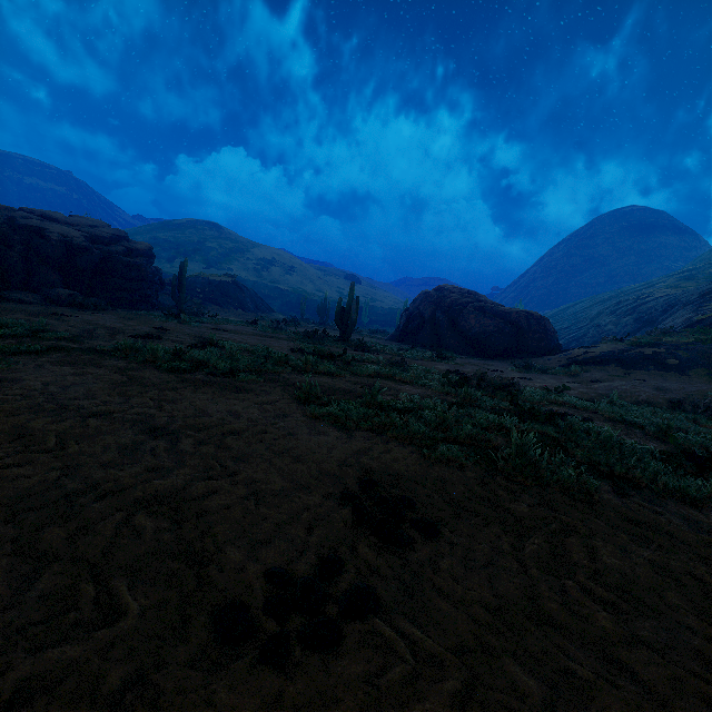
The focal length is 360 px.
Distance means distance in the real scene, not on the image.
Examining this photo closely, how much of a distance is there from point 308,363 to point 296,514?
5934mm

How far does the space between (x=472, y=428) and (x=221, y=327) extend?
13740 millimetres

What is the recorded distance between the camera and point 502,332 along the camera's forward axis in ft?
70.3

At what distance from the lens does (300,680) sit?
1.38 m

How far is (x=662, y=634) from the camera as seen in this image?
191 cm

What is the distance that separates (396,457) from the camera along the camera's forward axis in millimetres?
3801

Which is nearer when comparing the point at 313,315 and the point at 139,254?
the point at 139,254

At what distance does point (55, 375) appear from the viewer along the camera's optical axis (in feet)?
16.5

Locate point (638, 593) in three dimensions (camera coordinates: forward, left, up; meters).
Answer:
(2.18, -1.72, -1.45)

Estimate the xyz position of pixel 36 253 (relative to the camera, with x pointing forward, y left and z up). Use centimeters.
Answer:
(1639, 1473, 474)

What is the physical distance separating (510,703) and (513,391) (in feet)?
30.0

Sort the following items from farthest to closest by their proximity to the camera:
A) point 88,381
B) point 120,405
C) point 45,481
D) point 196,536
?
point 88,381
point 120,405
point 45,481
point 196,536

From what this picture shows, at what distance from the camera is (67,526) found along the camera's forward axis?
6.64 feet

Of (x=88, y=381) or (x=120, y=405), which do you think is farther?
(x=88, y=381)

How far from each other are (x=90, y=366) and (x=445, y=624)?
251 inches

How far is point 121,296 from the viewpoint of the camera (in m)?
18.6

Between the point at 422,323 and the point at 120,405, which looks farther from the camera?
the point at 422,323

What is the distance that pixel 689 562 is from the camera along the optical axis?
261cm

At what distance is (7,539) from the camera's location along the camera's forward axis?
6.10 ft

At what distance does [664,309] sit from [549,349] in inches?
758

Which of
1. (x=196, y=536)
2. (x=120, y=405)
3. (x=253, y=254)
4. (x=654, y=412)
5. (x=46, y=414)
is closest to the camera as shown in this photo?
(x=196, y=536)

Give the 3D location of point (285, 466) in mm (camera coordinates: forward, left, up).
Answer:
(3193, 634, -993)

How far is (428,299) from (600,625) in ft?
82.4
